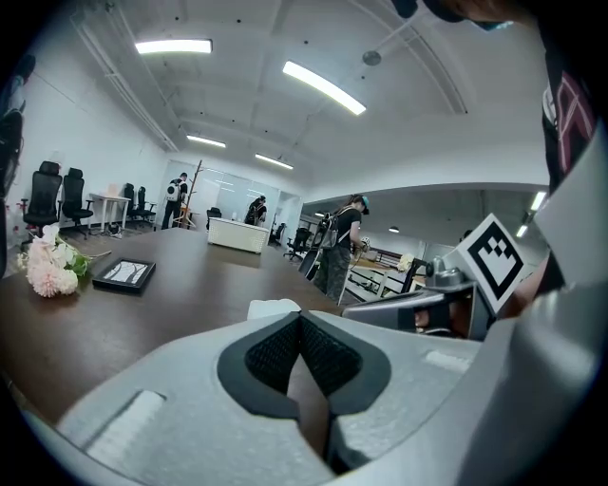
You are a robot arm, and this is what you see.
Tell me how far into the scene the surface at 273,124 sits, measured from the camera.
Around 338 cm

Is the surface at 388,120 or is the surface at 203,289 the farther one from the camera?
The surface at 388,120

Estimate how far from the lens the surface at 382,139 is.
Around 260 cm

Tell me how much more distant the surface at 280,112 is than the surface at 211,310.
Around 263 cm

Quick one: depth of the surface at 354,187?
Around 349 cm

need distance the surface at 280,112 to the surface at 203,289
Around 421 cm

how far the surface at 354,187 from the surface at 388,120
Around 176 cm

